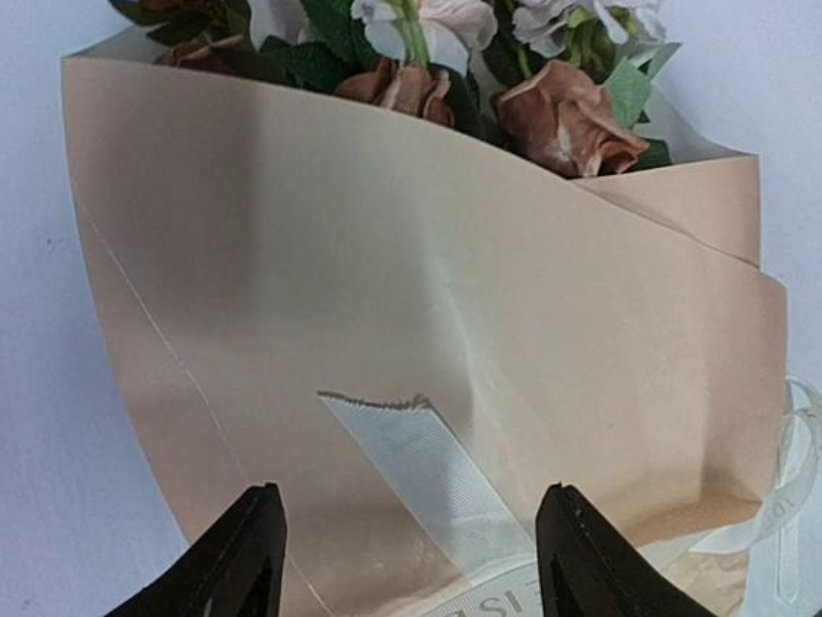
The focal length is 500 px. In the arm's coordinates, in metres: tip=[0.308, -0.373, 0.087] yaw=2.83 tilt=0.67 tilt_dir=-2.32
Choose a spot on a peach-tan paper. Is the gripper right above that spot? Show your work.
Peach-tan paper: at (289, 244)
Where the gripper would land: (372, 463)
Error right in the picture: about -0.024 m
Error up in the picture: about 0.059 m
Picture right, in the arm's axes = (cos(yaw), sin(yaw)) = (cos(2.83), sin(2.83)) = (-0.952, 0.307)
Picture up, in the arm's axes = (-sin(yaw), cos(yaw)) = (-0.307, -0.952)
Move = error right * picture right + error up * picture up = -0.024 * (-0.952, 0.307) + 0.059 * (-0.307, -0.952) = (0.005, -0.064) m
Target = tip + move = (0.308, -0.373) + (0.005, -0.064) = (0.313, -0.437) m
Distance to move = sqrt(0.005^2 + (-0.064)^2) = 0.064 m
Lined up (within 0.02 m)? 0.064 >= 0.02, so no
